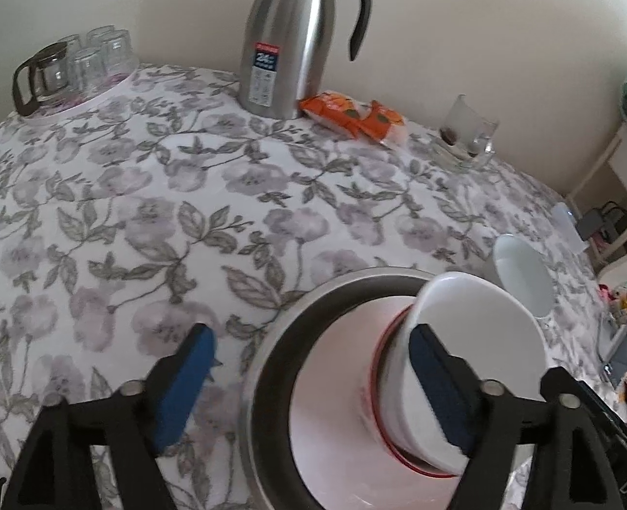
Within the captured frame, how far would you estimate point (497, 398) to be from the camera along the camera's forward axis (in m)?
0.064

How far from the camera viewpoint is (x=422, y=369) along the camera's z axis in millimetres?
98

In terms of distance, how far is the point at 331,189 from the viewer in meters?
0.350

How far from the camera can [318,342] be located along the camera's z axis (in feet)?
0.612

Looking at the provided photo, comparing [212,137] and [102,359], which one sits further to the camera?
[212,137]

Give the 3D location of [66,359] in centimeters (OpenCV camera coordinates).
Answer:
(-21.1, 9.1, 18.0)

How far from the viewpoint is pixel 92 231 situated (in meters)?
0.248

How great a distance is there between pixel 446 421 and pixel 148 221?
29.9cm

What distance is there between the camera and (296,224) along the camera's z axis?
0.311 m

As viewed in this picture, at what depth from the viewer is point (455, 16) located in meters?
0.351

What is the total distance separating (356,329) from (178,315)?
14.7 cm

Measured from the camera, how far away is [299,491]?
0.439ft

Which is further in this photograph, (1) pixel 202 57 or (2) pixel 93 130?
(1) pixel 202 57

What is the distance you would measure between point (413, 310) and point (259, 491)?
0.132 m

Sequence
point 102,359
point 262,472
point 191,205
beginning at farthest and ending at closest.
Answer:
point 191,205 > point 102,359 > point 262,472

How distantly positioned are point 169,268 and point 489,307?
0.257 metres

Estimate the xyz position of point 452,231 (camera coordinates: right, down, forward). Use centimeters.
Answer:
(18.3, -3.0, 36.2)

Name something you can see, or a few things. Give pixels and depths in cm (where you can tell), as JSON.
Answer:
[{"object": "glass mug", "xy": [469, 133]}, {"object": "steel plate", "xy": [272, 352], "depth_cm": 17.6}, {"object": "steel thermos", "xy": [291, 30], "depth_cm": 30.6}]
